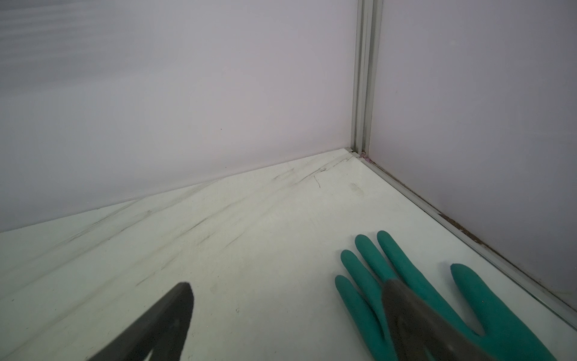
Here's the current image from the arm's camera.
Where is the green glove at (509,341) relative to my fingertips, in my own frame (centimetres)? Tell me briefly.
15.9 cm to the right, 7.4 cm down and 1.8 cm forward to get there.
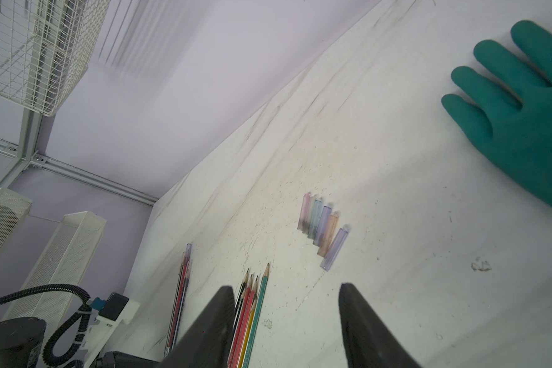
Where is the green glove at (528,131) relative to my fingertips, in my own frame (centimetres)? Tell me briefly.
17.6 cm to the right, 4.7 cm up and 8.8 cm forward to get there.
